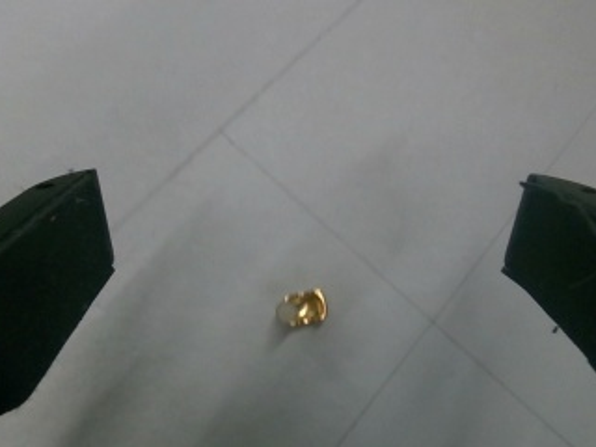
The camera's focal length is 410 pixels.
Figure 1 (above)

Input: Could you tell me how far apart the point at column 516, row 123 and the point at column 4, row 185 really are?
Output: That's roughly 17 cm.
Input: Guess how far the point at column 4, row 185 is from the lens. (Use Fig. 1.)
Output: Maybe 12 cm.
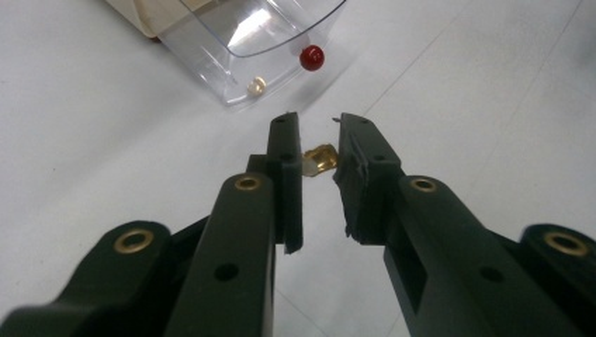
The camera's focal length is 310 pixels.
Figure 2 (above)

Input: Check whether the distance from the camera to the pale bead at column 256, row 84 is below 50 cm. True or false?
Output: True
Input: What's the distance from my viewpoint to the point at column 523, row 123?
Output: I'd estimate 25 cm.
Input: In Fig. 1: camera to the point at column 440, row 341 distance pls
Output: 12 cm or so.
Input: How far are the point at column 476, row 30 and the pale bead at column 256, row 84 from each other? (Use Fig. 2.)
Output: About 23 cm apart.
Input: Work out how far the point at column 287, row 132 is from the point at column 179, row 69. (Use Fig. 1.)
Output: I'd say 4 cm.
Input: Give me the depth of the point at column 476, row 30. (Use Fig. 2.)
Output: Estimated at 30 cm.
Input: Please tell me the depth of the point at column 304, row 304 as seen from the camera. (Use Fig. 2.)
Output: Close to 16 cm.
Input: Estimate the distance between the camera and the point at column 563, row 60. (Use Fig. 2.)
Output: I'd estimate 29 cm.
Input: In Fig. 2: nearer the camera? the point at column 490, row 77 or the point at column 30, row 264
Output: The point at column 30, row 264 is in front.
